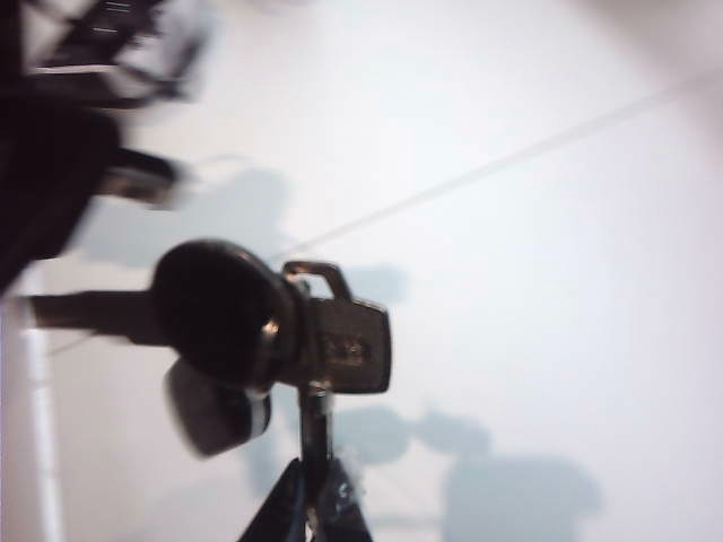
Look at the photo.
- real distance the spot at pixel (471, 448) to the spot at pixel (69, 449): 29 cm.
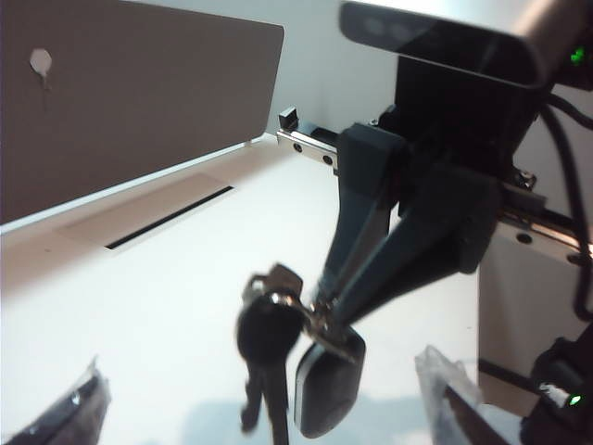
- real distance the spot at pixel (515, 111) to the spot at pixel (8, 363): 51 cm.
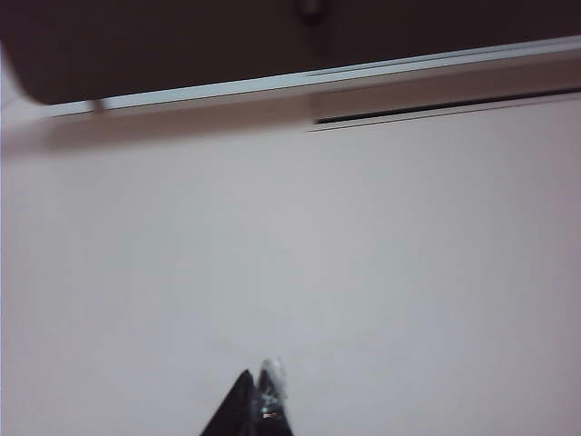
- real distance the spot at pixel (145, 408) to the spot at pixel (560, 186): 33 cm.
